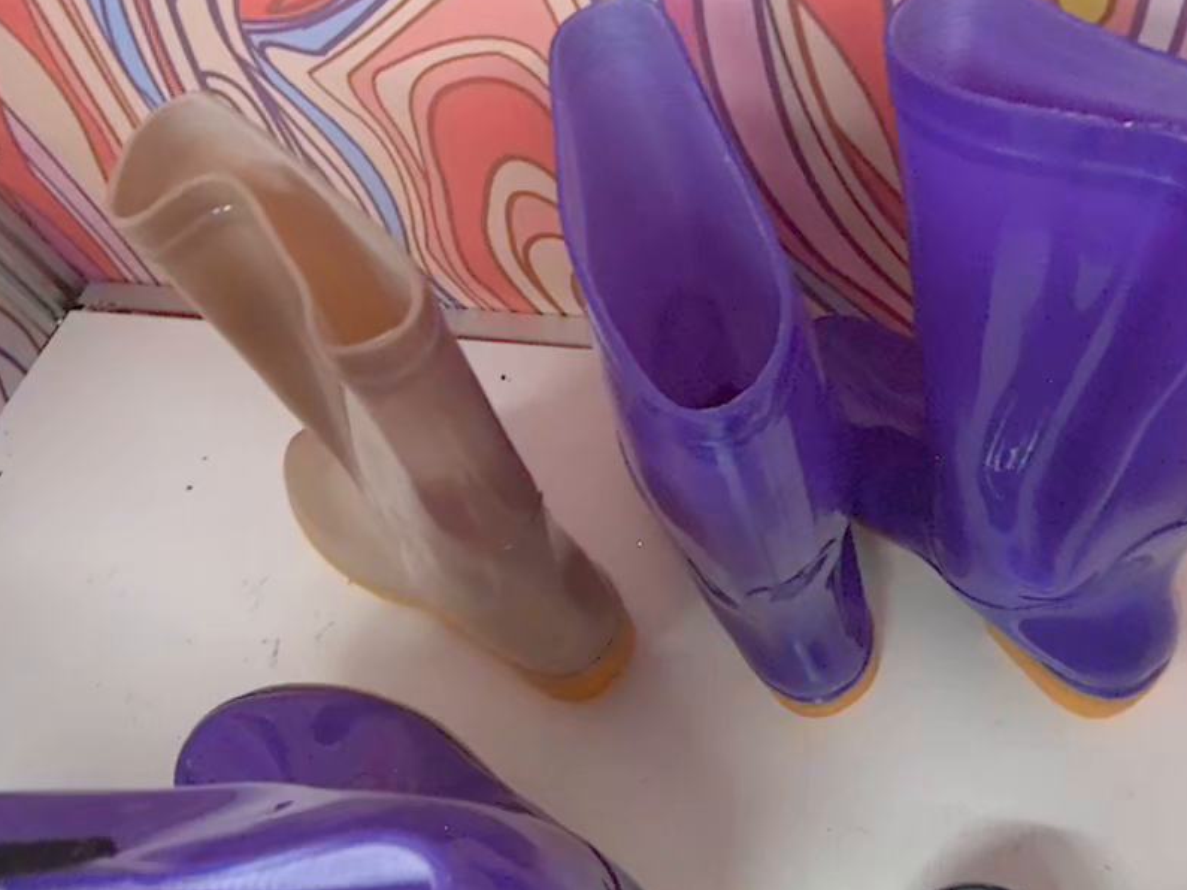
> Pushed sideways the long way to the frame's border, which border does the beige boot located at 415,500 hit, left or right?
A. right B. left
A
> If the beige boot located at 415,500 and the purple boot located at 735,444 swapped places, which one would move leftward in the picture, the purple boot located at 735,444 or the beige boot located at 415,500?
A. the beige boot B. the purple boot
B
